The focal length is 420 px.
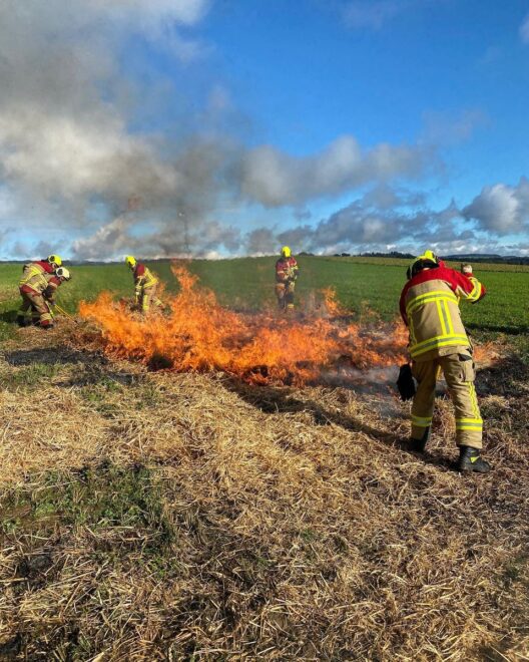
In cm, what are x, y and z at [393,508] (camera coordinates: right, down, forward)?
(120, 164, 389)

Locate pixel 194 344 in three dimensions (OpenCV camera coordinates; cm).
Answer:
(-132, 26, 791)

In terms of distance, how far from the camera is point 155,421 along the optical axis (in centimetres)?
512

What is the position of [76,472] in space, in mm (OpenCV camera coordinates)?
(-1877, 1417, 4184)

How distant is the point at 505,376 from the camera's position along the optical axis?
24.3 ft

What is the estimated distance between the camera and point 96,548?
3193 millimetres

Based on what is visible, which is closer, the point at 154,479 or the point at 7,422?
the point at 154,479

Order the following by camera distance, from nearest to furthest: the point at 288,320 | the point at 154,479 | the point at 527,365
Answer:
the point at 154,479 < the point at 527,365 < the point at 288,320

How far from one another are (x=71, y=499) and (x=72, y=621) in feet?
4.35

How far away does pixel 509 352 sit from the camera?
923 centimetres

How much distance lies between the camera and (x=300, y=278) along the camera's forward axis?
31.8 m

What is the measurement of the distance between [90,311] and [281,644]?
11120 mm

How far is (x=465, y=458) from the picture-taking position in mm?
4496

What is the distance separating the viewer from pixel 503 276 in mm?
49906

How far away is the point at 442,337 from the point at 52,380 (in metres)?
5.69

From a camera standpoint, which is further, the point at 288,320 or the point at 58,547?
the point at 288,320

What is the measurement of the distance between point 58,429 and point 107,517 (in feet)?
5.88

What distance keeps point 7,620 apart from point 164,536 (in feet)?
3.60

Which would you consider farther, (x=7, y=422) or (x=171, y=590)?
(x=7, y=422)

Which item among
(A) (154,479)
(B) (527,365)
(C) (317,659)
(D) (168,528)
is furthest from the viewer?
(B) (527,365)

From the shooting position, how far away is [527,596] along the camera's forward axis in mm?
2879

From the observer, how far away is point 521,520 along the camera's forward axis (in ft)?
12.3

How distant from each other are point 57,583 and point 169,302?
12.9 m
